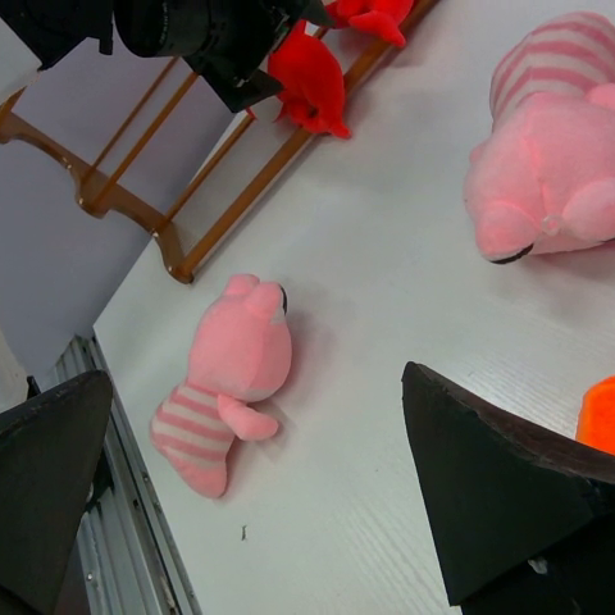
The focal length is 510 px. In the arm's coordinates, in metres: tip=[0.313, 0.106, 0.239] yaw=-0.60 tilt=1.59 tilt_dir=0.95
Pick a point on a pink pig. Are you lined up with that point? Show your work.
Pink pig: at (242, 349)
Spot straight below the gripper: (530, 545)
Offset right in the image ≈ -0.156 m
Offset up in the image ≈ 0.173 m
Image right, in the arm's axes = (cos(yaw), sin(yaw)) = (cos(-0.60), sin(-0.60)) = (0.825, -0.565)
Image up, in the arm's axes = (-sin(yaw), cos(yaw)) = (0.565, 0.825)
Move = offset right * image right + offset up * image up = -0.156 * (0.825, -0.565) + 0.173 * (0.565, 0.825) = (-0.031, 0.231) m
New position = tip + move = (0.313, 0.106) + (-0.031, 0.231) = (0.282, 0.337) m
Distance to move = sqrt((-0.031)^2 + 0.231^2) = 0.233 m
Lined up (within 0.02 m)? 0.233 >= 0.02, so no
